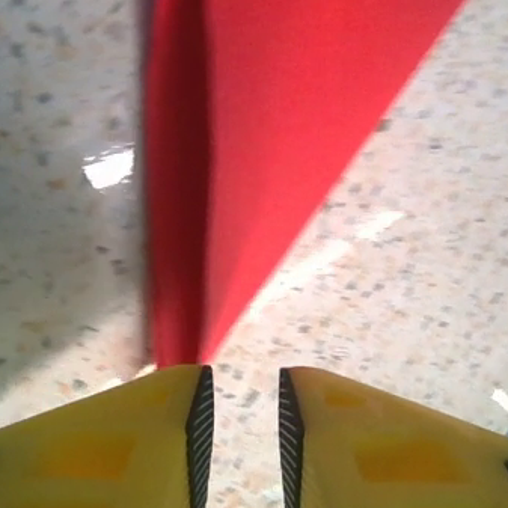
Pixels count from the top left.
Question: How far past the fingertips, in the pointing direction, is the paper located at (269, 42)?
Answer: roughly 36 millimetres

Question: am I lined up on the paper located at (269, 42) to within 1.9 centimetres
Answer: no

